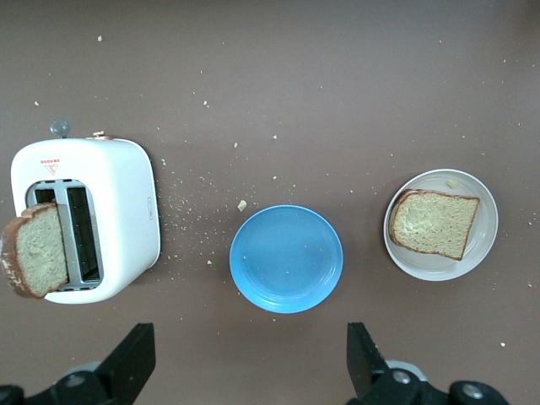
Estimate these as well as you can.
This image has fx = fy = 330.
(1) Looking through the wrist camera, on which side of the gripper would you not find the toaster: right or left?
Solution: right
(2) If this photo were flipped horizontally, would the toaster appear on the left or right side of the gripper?
Solution: right
